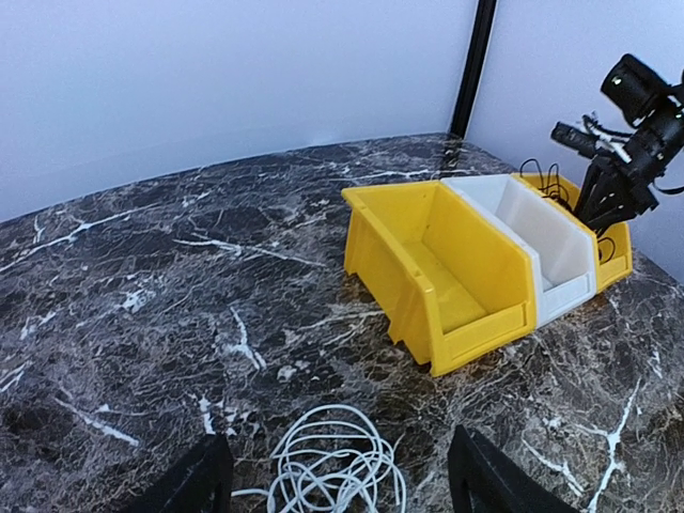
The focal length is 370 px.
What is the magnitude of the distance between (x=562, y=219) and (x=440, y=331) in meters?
0.23

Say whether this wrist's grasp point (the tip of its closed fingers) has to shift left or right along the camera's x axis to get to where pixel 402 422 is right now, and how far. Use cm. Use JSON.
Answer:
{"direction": "right", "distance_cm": 4.8}

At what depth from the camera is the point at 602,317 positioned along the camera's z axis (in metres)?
0.35

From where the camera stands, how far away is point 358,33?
1.834 feet

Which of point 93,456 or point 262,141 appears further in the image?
point 262,141

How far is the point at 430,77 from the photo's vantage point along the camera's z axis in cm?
70.3

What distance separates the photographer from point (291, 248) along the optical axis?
38.8 centimetres

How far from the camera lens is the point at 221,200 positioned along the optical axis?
1.472ft

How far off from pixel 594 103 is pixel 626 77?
0.30 m

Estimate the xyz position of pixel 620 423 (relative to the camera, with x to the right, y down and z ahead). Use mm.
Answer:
(262, 151, 238)

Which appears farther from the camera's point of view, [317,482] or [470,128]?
[470,128]

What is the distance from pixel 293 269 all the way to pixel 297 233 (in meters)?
0.06

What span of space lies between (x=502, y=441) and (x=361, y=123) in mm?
606

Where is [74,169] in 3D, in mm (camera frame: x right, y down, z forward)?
(-373, -128, 428)

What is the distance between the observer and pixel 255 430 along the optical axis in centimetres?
22.9

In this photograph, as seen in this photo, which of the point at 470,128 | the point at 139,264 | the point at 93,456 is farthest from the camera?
the point at 470,128

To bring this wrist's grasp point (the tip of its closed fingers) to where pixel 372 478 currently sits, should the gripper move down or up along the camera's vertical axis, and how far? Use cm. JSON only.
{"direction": "down", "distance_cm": 8.9}

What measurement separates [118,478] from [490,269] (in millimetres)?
347

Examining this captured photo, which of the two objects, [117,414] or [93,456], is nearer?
[93,456]

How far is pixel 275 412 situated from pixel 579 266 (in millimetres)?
341

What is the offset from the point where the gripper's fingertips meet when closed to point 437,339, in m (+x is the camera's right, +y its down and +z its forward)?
(0.071, 0.003, 0.153)

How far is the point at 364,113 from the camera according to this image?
2.203 ft

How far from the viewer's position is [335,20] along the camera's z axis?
1.711 feet

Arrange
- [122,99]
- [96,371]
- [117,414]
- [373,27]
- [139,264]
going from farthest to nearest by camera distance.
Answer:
[373,27]
[122,99]
[139,264]
[96,371]
[117,414]

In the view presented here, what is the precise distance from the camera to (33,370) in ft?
0.74

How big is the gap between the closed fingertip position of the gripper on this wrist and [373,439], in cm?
15.8

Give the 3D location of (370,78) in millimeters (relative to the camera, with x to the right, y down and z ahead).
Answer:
(70, -336, 630)
